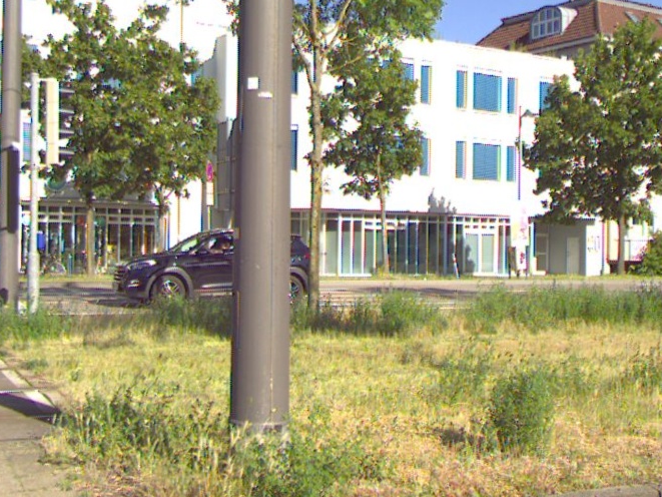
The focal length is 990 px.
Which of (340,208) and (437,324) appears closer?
(437,324)

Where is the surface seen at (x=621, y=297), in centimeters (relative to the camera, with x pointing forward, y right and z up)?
(1692, 488, -78)

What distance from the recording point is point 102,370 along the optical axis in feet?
32.0

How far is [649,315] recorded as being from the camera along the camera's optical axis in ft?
55.8

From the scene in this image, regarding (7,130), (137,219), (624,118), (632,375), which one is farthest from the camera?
(137,219)

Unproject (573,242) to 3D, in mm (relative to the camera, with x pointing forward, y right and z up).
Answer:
(54566, 13158, 325)

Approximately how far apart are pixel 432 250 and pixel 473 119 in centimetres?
651

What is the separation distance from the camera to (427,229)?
47.7 metres

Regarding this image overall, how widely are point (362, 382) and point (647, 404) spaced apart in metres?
2.32

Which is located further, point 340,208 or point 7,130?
point 340,208

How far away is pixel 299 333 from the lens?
13.7 meters

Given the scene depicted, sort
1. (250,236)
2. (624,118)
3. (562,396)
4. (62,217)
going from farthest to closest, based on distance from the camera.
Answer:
(62,217), (624,118), (562,396), (250,236)

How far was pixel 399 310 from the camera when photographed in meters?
15.0

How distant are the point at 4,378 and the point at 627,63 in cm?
3512

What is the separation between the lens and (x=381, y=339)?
12993 mm

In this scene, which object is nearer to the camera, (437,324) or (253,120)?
(253,120)

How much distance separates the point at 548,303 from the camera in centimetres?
1680

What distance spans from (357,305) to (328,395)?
6.75m

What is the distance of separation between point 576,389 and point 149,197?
3845 cm

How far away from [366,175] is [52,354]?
1071 inches

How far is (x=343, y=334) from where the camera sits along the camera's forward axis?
13.5 meters

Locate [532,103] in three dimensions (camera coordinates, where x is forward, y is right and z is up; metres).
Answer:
(40.97, 8.26, 5.74)

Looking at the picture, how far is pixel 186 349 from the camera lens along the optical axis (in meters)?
11.4
